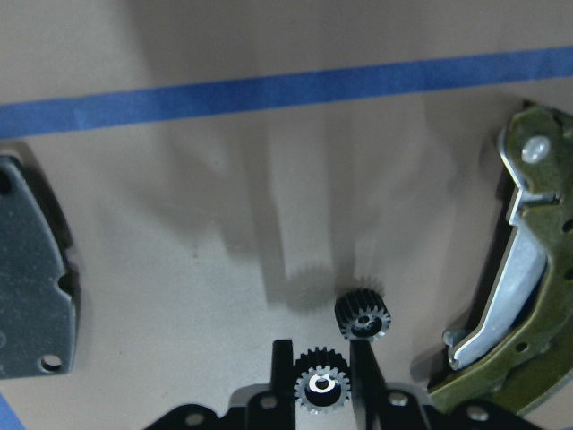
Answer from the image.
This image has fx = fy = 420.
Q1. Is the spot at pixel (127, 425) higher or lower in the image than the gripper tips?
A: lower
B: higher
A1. A

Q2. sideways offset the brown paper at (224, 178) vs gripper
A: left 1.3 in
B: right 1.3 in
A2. A

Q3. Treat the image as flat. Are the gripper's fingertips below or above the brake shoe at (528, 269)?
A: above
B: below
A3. B

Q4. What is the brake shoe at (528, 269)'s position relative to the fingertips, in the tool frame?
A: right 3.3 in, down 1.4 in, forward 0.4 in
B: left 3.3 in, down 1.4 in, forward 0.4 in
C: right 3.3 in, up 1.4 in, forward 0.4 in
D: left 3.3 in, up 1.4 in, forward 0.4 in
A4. C

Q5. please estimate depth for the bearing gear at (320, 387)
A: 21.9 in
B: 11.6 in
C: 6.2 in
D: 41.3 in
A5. C

